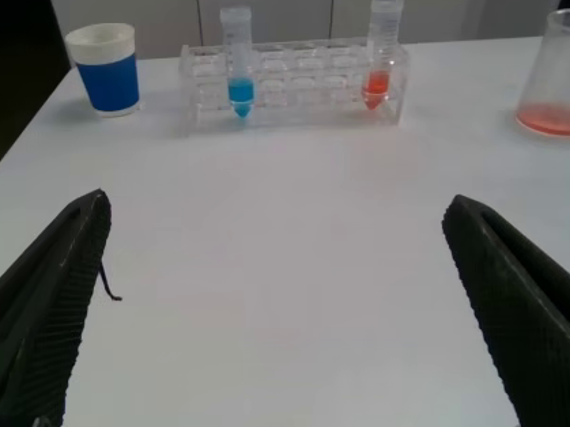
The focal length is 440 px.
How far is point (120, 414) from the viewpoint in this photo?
0.245 m

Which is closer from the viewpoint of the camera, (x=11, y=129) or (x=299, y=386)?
(x=299, y=386)

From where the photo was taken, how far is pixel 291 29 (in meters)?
1.366

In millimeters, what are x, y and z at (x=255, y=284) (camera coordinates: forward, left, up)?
(323, 23, -53)

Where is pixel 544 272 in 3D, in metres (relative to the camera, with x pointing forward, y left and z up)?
(0.093, -0.051, -0.012)

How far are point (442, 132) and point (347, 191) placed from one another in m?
0.152

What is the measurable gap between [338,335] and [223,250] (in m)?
0.112

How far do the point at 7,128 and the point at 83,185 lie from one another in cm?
206.1

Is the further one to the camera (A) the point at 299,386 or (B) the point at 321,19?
(B) the point at 321,19

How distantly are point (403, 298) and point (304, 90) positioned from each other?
0.849ft

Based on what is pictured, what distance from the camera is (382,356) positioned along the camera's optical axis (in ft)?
0.922

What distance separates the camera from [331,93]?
1.593 feet

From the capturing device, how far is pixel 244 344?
11.17 inches

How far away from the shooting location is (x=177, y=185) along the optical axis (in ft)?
1.357

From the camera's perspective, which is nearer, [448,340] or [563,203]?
[448,340]

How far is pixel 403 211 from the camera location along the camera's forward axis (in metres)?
0.390

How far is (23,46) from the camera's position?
2.877 meters

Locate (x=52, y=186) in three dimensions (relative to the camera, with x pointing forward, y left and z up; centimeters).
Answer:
(40.9, 22.8, 2.6)

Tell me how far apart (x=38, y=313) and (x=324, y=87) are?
0.444 metres

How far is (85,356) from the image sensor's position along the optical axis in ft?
0.892

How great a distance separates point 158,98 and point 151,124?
68 millimetres

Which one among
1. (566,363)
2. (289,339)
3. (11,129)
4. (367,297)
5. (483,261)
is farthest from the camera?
(11,129)

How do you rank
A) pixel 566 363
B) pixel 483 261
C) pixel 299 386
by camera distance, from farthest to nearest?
pixel 299 386 > pixel 483 261 > pixel 566 363
